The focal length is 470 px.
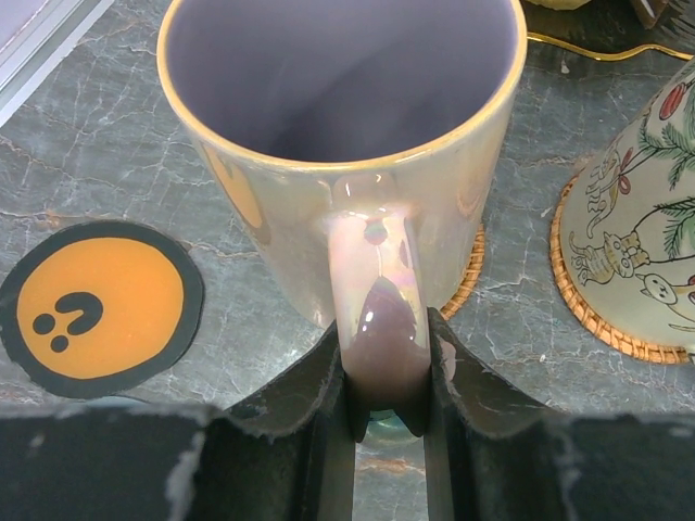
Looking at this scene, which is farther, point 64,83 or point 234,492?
point 64,83

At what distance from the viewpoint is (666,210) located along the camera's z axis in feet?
0.440

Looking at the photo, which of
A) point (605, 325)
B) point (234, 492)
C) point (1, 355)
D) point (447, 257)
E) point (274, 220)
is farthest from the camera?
point (1, 355)

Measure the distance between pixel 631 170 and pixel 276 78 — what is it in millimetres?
121

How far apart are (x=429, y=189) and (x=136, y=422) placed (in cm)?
7.6

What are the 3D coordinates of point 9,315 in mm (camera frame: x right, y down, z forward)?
(-153, 25, 229)

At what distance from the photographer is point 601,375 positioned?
207mm

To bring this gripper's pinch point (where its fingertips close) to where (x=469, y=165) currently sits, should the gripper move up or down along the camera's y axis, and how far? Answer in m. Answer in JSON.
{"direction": "up", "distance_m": 0.040}

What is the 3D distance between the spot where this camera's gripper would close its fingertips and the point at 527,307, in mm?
99

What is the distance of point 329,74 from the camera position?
149 mm

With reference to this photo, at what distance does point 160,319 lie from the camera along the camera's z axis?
0.737ft

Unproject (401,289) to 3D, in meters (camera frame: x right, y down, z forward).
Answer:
(0.011, 0.006, 0.093)

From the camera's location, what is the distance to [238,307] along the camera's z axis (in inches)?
8.85

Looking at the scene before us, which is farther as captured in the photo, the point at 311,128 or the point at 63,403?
the point at 63,403

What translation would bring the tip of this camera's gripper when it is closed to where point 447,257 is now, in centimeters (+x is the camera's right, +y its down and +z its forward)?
(1.5, -2.0, -1.5)

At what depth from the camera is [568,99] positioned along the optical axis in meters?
0.241

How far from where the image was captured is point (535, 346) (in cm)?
21.2

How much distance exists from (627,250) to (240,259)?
0.548 feet

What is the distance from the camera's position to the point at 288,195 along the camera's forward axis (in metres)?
0.098

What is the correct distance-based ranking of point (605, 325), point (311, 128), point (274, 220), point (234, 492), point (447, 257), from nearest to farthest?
point (234, 492) < point (274, 220) < point (447, 257) < point (311, 128) < point (605, 325)

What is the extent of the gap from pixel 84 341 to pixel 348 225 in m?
0.179

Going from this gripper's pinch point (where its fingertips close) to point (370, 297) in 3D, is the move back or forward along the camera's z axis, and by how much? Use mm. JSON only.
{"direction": "back", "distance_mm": 55}

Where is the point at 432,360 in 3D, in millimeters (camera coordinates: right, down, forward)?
(18, 22, 99)

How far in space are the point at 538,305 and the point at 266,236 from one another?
14.8cm

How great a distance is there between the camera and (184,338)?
22.2 cm

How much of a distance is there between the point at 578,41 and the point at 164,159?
217mm
